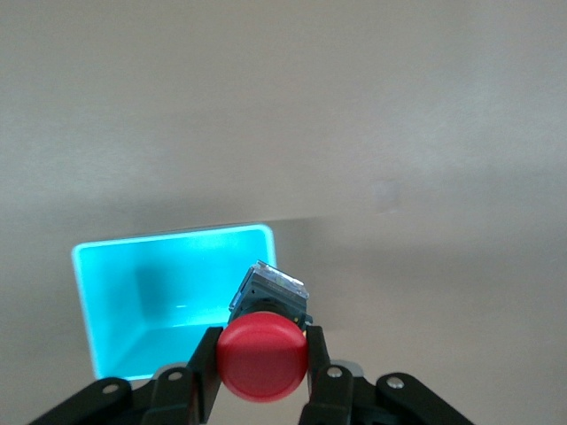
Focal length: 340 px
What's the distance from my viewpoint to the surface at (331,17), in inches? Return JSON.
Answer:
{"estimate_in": 11.5}
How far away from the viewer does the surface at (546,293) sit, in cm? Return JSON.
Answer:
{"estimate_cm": 32.5}
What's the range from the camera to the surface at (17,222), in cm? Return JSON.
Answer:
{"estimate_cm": 31.2}
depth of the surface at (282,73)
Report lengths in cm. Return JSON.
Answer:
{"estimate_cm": 29.7}
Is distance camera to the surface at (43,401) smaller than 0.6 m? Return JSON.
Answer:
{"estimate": true}
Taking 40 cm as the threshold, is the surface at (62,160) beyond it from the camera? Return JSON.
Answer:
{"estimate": false}
